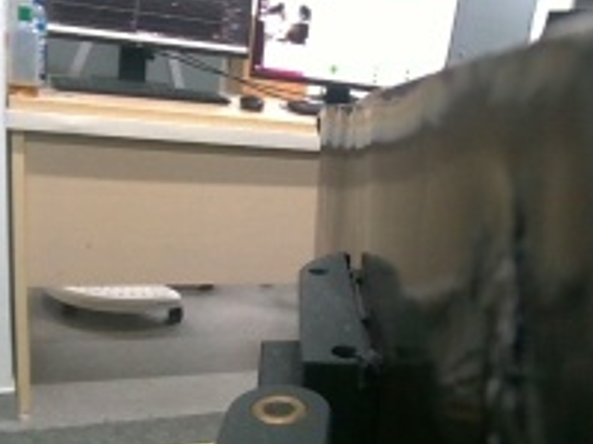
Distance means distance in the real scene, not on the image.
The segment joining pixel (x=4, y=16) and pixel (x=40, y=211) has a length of 0.4 metres.
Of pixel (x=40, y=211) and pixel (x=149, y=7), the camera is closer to pixel (x=40, y=211).
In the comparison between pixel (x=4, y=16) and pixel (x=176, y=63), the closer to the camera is pixel (x=4, y=16).
